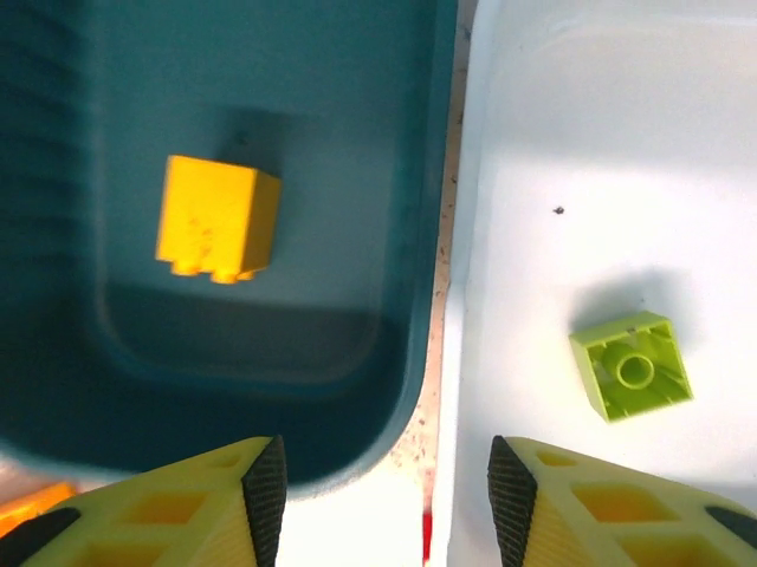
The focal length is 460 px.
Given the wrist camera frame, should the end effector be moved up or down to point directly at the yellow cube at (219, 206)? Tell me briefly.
Up, in its own frame.
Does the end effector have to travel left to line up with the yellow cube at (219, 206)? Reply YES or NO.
YES
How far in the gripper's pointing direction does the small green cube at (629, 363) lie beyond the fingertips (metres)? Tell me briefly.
0.075 m from the fingertips.
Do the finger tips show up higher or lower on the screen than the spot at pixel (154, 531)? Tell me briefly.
The finger tips are higher in the picture.
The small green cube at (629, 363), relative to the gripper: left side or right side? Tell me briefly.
Right for the small green cube at (629, 363).
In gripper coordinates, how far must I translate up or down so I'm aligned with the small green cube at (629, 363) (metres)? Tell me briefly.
It's 0.029 m down in the gripper's frame.
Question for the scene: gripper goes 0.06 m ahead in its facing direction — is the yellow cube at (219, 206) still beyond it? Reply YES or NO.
YES
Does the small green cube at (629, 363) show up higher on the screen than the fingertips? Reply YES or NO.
YES.
